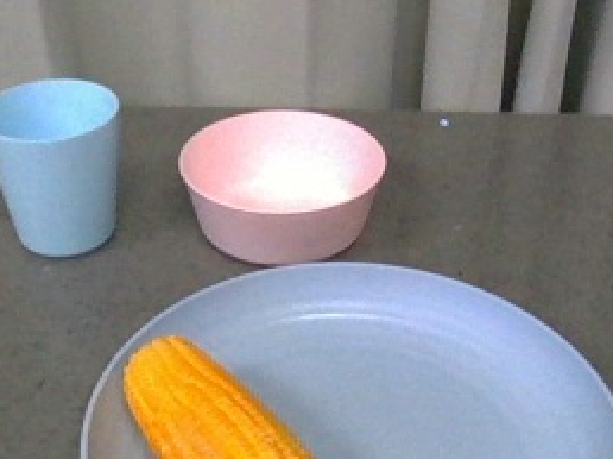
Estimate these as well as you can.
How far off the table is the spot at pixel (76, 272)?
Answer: ~0.0 centimeters
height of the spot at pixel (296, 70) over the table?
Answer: ~3.4 centimeters
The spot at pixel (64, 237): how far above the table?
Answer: ~1.7 centimeters
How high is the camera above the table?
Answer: ~30.7 centimeters
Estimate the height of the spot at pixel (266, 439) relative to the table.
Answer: ~4.8 centimeters
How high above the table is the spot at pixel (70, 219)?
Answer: ~2.9 centimeters
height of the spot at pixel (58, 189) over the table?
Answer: ~5.0 centimeters
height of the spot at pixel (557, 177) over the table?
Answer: ~0.0 centimeters
